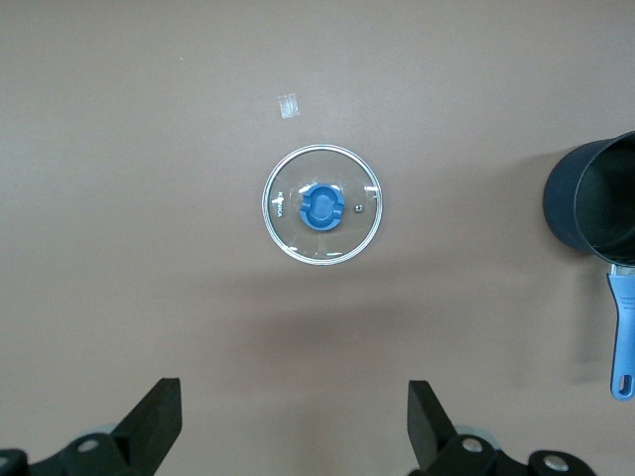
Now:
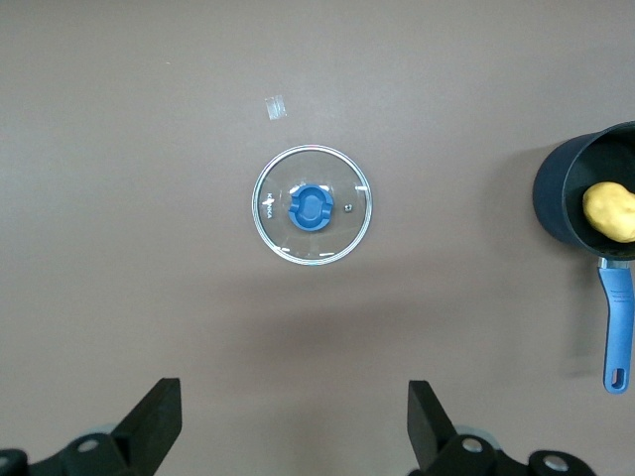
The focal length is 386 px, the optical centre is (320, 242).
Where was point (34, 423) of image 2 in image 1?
[37, 417]
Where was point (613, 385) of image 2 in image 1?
[620, 391]
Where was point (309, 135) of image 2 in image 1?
[321, 134]
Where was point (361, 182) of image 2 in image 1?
[372, 183]
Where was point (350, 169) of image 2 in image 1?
[362, 169]
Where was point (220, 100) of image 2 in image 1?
[233, 97]
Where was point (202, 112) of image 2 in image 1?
[215, 109]
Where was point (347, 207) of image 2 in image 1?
[358, 208]
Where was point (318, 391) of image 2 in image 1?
[324, 391]
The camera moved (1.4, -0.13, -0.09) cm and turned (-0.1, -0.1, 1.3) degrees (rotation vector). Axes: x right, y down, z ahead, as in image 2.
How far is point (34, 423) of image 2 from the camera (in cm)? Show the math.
In image 1: (37, 417)
Lens distortion: small
Without the rotation = (37, 417) rotated by (0.1, 0.1, -1.3) degrees = (42, 422)
Parallax in x = 42 - 34 = 8 px, too small to triangulate
Estimated depth ≈ 61.3 cm
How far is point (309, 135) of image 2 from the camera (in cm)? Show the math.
In image 1: (321, 134)
Lens distortion: small
Without the rotation = (321, 134) rotated by (0.1, 0.1, -1.3) degrees = (319, 133)
Parallax in x = 319 - 309 = 10 px
Pixels from centre = 319 - 320 = -1 px
Depth = (focal length × move right - pixels from centre × move ahead) / parallax = (386 × 1.4 - (-1) × (-0.09)) / 10 = (540.4 - 0.09) / 10 = 540.31 / 10 = 54.0 cm
